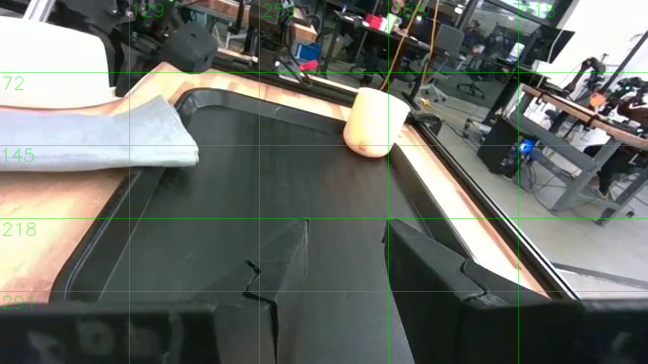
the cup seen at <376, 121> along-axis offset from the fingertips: 41 cm
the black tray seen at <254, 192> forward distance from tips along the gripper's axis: 24 cm
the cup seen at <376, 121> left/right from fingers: 7 cm right
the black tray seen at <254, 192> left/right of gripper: left
